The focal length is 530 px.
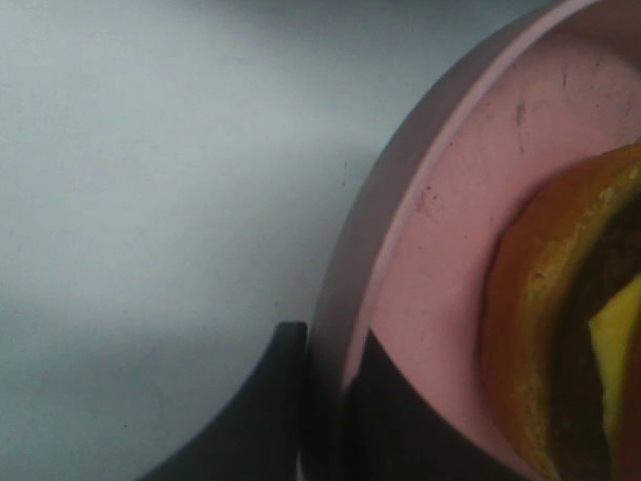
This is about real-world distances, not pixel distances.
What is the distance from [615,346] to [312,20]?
0.666 feet

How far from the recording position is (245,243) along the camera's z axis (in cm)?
24.6

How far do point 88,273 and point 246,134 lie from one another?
3.53 inches

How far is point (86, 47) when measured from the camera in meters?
0.20

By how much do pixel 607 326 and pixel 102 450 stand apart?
0.645 feet

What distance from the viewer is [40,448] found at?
207 mm

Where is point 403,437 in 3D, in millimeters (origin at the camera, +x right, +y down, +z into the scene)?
(11, 27, 74)

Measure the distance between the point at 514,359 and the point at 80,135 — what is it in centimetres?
17.0

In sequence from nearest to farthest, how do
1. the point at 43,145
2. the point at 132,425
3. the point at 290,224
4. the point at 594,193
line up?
the point at 594,193, the point at 43,145, the point at 132,425, the point at 290,224

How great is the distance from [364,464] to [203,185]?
0.17 metres

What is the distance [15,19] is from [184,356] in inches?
5.78

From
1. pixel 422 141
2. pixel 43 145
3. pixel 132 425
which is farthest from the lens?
pixel 132 425

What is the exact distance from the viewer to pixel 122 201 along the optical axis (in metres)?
0.21

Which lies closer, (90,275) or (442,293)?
(442,293)

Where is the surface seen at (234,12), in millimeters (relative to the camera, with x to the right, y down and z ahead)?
(-38, -101, 230)

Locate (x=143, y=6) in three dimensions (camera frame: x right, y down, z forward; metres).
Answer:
(-0.070, -0.093, 0.209)

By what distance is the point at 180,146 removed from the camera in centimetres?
22.3

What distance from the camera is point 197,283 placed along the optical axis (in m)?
0.23

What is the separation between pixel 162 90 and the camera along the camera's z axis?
0.22 metres

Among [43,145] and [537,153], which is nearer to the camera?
[537,153]

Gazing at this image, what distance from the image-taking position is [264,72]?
0.794 feet

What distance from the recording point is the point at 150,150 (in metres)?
0.22

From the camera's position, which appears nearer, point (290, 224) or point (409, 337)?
point (409, 337)
